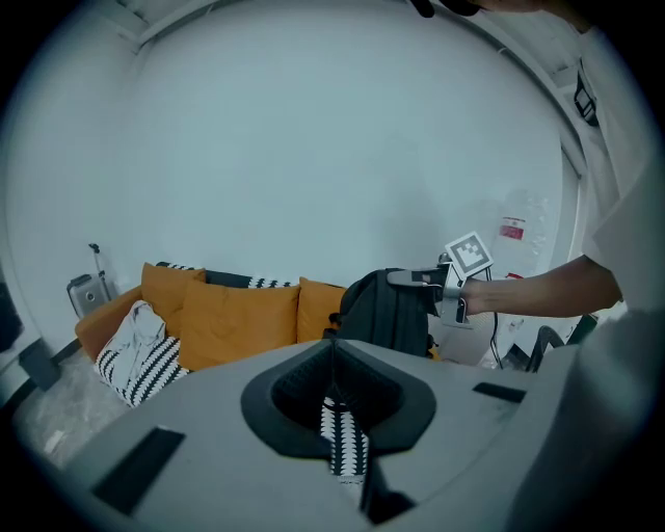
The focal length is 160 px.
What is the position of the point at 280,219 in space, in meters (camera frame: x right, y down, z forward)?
(-0.262, -0.218, 0.742)

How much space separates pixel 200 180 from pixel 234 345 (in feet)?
2.879

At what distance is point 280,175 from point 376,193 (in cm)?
47.4

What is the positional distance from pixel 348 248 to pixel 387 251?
202 mm

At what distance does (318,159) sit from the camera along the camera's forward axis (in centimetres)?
66.0

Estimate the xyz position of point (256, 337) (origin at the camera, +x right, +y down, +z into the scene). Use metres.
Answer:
(-0.315, 0.302, 0.574)

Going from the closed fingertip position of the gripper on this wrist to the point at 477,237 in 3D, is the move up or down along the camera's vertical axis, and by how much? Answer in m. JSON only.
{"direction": "up", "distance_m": 0.099}

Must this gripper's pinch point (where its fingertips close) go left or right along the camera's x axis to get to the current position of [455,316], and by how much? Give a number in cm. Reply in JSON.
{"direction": "right", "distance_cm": 20.8}

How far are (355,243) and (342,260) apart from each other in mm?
109

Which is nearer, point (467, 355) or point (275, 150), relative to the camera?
point (275, 150)

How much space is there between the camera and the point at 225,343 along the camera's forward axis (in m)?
0.541

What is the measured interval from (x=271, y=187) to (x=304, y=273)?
18.39 inches

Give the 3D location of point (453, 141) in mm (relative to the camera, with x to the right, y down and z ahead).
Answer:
(658, -667, 604)

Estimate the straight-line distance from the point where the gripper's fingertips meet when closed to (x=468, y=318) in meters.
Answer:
0.273

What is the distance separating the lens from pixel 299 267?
81.2 centimetres

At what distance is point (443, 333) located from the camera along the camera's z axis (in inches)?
39.10

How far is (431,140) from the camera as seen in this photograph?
614 millimetres

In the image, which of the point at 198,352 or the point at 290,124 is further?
the point at 290,124

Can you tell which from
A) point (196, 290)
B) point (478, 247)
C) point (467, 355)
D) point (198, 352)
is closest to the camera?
point (478, 247)

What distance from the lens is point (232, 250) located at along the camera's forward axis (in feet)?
2.565

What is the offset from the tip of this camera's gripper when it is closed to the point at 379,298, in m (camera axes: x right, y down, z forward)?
(0.085, 0.017, 0.193)

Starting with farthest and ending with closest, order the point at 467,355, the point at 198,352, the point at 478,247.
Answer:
the point at 467,355
the point at 198,352
the point at 478,247

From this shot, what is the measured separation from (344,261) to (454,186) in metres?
0.737

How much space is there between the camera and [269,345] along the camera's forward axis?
57.2 centimetres

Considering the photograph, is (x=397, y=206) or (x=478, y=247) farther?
(x=397, y=206)

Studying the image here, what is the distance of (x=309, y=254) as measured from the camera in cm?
79.3

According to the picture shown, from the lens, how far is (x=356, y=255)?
79.7 cm
